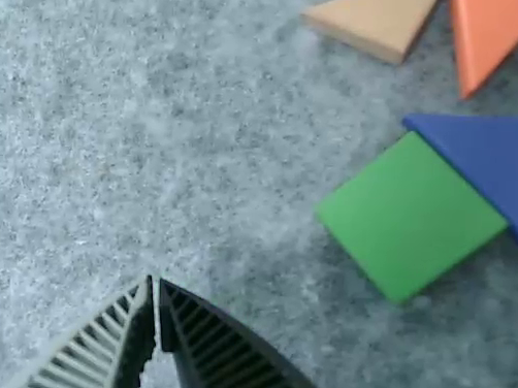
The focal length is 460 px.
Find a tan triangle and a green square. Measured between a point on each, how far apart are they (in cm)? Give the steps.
Tan triangle: at (379, 19), depth ≈ 14.0 cm
Green square: at (409, 219), depth ≈ 12.8 cm
Difference in the image plane ≈ 6.0 cm
Depth difference = 14.0 − 12.8 = 1.2 cm
Straight-line distance = √(difference in the image plane² + depth difference²) = √(6.0² + 1.2²) = 6.1 cm
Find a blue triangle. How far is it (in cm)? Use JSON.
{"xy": [486, 148], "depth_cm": 12.6}
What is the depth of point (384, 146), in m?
0.142
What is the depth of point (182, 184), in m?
0.157
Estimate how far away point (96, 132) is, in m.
0.169
